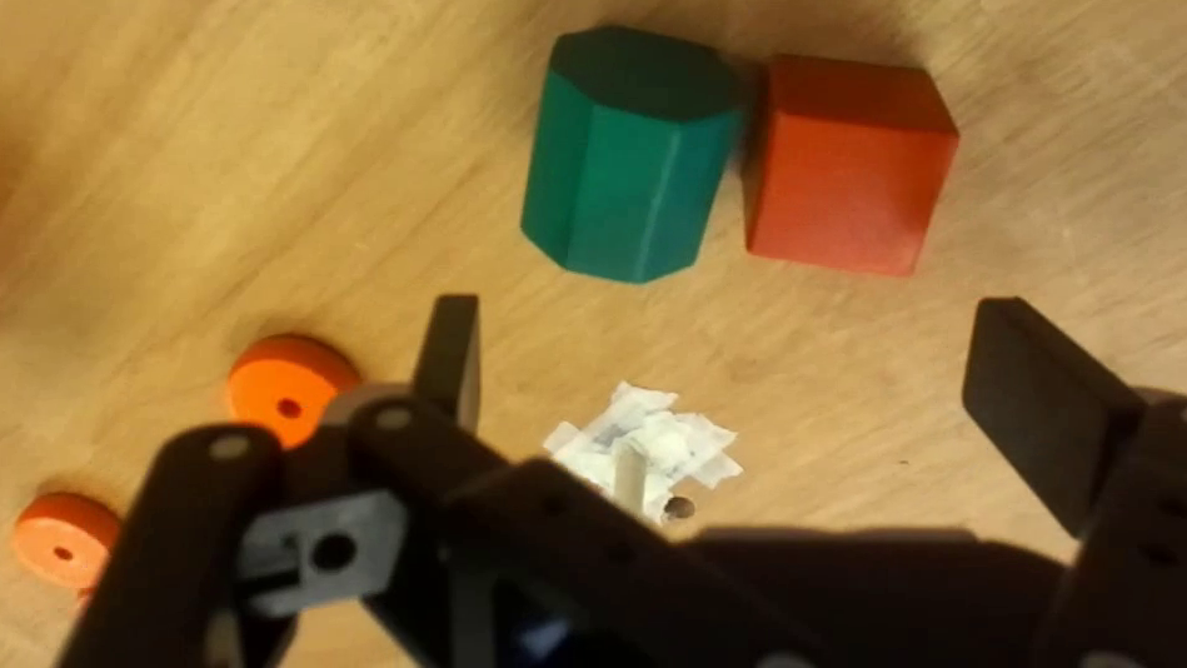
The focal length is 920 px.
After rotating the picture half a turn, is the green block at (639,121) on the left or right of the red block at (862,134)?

Right

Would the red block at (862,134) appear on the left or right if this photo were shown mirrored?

Left

